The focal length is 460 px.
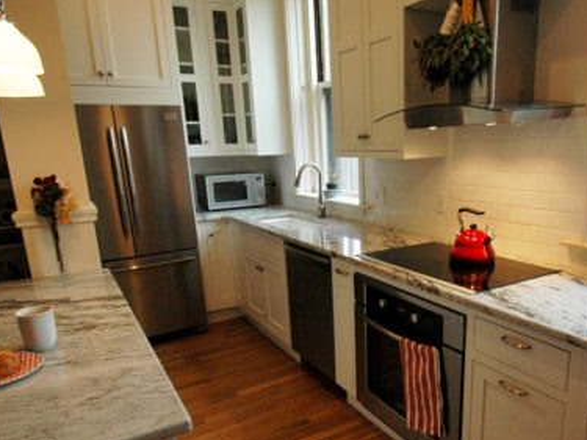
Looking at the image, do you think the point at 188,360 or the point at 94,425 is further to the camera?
the point at 188,360

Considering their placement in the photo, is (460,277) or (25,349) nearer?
(25,349)

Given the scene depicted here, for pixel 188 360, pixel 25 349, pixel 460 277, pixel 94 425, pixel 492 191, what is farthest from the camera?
pixel 188 360

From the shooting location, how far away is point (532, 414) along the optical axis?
1408 millimetres

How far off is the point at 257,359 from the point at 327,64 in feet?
7.91

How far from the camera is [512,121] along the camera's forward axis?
5.59 feet

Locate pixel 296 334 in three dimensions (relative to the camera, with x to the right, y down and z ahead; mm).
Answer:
(38, 781, 3062)

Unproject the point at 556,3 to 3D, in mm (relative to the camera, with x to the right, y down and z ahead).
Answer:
(1113, -901, 1883)

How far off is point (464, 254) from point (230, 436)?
1568mm

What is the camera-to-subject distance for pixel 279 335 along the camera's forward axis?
11.0 feet

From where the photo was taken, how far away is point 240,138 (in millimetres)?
4259

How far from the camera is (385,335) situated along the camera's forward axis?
211 cm

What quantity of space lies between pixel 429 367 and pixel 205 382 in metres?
1.77

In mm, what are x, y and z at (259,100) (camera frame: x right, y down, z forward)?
(-255, -988, 4091)

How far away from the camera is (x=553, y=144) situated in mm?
1905

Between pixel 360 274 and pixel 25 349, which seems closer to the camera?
pixel 25 349

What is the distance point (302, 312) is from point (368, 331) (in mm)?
752

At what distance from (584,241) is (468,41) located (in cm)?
95

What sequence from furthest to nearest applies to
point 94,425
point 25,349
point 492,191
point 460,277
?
point 492,191, point 460,277, point 25,349, point 94,425

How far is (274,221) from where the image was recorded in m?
3.61

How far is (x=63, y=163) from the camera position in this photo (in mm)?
2494

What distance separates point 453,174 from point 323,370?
4.62ft

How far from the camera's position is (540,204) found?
1.97 metres
